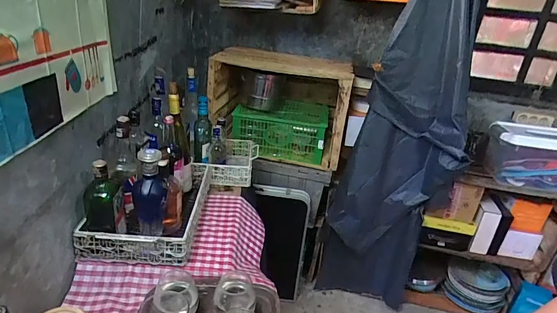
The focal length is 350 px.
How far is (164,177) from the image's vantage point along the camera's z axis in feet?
2.915

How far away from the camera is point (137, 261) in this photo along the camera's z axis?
0.817 meters

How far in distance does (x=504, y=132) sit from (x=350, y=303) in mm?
1010

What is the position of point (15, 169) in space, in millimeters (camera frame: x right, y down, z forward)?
(-448, 22, 596)

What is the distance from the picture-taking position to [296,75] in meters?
1.420

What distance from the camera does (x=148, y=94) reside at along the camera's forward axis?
49.77 inches

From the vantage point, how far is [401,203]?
1.452 metres

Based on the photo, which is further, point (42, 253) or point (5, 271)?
point (42, 253)

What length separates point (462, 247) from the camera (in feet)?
5.037

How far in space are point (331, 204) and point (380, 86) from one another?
53.4cm

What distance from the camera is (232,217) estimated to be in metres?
1.042

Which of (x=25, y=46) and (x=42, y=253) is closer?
(x=25, y=46)

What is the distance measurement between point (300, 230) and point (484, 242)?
796mm

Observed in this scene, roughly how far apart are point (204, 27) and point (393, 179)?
3.932ft

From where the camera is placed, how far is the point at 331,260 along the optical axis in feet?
5.595

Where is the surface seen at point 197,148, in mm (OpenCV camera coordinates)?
(-271, -28, 1175)

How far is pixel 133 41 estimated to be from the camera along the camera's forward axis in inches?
44.73

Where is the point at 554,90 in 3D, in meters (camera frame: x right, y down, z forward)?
(1.204, -0.289, 1.527)

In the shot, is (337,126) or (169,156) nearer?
(169,156)

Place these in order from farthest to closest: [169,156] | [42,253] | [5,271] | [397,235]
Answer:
1. [397,235]
2. [169,156]
3. [42,253]
4. [5,271]

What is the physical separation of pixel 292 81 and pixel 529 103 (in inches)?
40.87

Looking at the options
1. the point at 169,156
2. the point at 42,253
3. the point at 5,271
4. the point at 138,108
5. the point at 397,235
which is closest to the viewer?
the point at 5,271

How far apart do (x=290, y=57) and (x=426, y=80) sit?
606 mm
